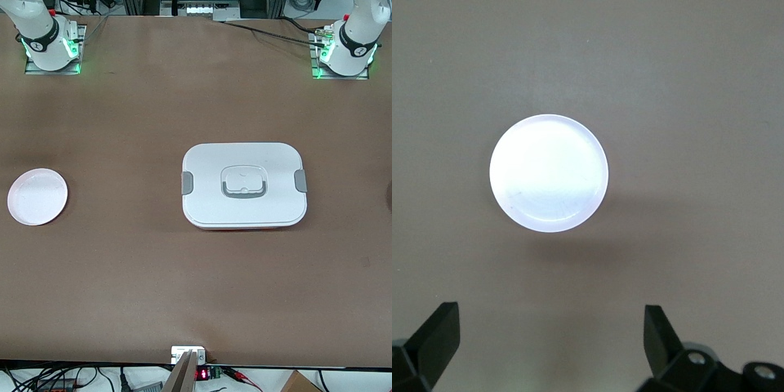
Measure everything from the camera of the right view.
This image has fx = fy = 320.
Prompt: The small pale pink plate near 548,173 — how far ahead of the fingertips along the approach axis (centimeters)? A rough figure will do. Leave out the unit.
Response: 35

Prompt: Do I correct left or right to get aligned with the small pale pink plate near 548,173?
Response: left

